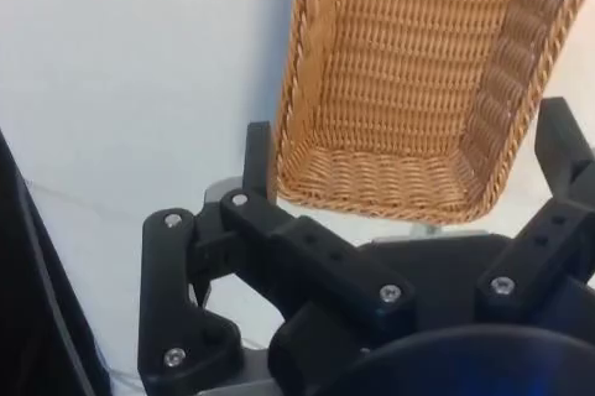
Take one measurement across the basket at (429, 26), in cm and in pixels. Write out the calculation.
True size ≈ 18.5 cm
Edge pixels: (289, 46), (549, 75)
Apparent size = √((549 - 289)² + (75 - 46)²) = 262 px
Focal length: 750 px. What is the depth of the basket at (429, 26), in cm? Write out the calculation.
Depth = focal length · true size / apparent size = 750 · 18.5 / 262 = 53.0 cm
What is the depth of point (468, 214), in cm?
63.5
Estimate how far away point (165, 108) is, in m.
0.64
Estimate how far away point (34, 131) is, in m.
0.66
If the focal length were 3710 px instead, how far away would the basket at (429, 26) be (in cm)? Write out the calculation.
Depth = focal length · true size / apparent size = 3710 · 18.5 / 262 = 262.0 cm
